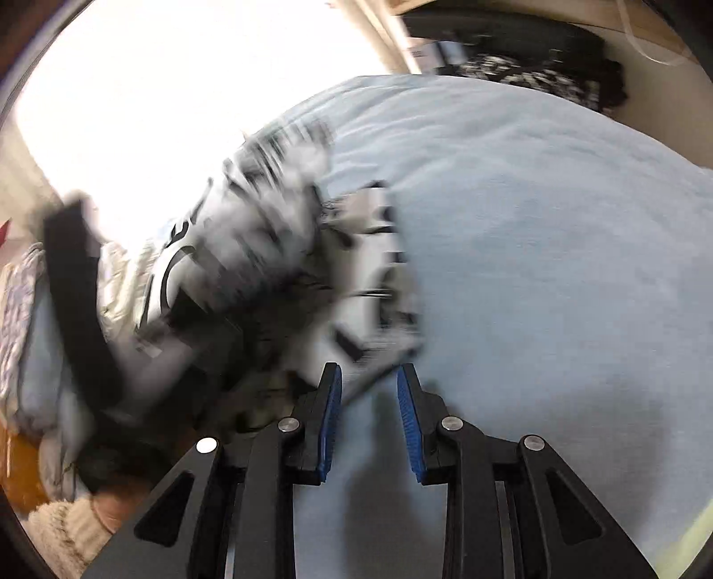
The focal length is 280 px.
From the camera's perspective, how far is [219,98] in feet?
3.291

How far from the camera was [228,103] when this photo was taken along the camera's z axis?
105.1 cm

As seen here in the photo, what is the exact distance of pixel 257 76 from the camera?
984 mm

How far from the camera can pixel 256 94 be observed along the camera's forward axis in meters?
1.063

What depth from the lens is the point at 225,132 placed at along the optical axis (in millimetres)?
1169

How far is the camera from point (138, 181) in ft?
3.721

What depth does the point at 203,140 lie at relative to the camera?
1156 mm

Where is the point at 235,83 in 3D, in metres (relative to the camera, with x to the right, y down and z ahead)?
(-0.641, -1.124, 0.967)

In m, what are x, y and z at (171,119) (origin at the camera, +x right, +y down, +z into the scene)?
(-1.013, -0.983, 0.971)

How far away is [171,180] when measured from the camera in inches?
48.63

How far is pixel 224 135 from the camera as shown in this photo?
1185 mm
